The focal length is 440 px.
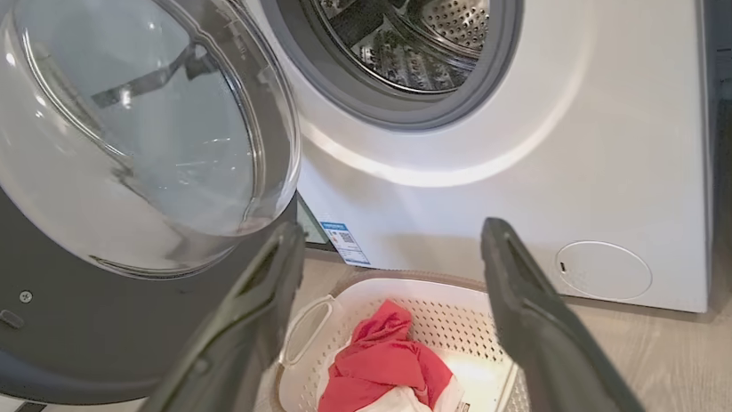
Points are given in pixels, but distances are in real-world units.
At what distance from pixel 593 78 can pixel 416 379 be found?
1.354ft

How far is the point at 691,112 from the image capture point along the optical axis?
353 millimetres

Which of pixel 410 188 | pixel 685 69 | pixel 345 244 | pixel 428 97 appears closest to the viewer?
pixel 685 69

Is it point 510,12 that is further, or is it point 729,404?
point 729,404

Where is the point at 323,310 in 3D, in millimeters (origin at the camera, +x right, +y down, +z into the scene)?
(-59, 145, 627)

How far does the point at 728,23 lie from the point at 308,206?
654 mm

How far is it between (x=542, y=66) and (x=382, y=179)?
0.955ft

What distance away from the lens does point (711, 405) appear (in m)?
0.461

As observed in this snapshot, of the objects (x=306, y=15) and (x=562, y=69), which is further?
(x=306, y=15)

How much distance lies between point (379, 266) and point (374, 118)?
33.8 cm

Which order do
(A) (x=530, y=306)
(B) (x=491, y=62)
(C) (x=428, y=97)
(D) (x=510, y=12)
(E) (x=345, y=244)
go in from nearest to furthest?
1. (A) (x=530, y=306)
2. (D) (x=510, y=12)
3. (B) (x=491, y=62)
4. (C) (x=428, y=97)
5. (E) (x=345, y=244)

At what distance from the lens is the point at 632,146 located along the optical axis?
15.92 inches

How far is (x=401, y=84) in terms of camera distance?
59.2 centimetres

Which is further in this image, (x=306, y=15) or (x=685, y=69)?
(x=306, y=15)

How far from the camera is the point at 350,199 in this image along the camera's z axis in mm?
723

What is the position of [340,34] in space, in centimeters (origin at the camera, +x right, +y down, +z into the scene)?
(-3.8, -24.9, 61.3)

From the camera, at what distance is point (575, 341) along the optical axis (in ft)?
0.220

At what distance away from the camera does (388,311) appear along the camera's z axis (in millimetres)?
625

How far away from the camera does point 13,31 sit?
27.0 cm

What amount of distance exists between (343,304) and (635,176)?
0.413 meters

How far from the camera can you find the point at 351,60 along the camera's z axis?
0.613 m

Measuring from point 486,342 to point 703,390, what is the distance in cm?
24.5

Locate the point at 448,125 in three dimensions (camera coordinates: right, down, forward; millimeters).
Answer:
(103, -100, 533)
